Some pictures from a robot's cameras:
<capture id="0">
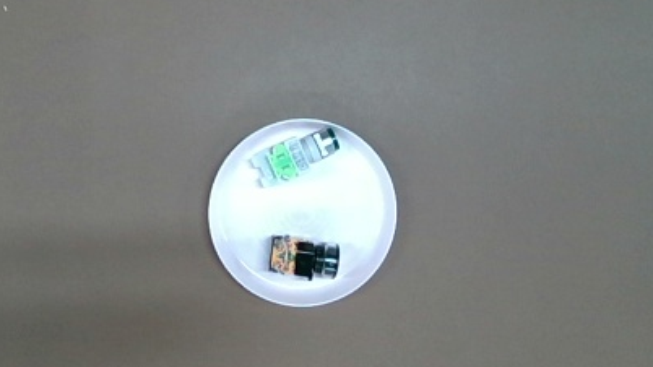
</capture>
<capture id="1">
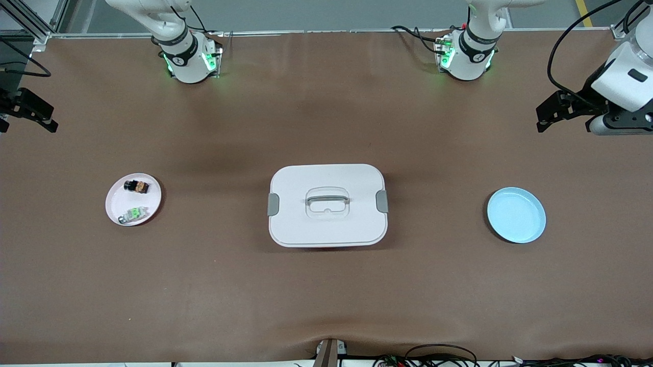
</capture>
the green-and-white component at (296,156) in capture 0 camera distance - 60cm
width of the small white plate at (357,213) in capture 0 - 19cm
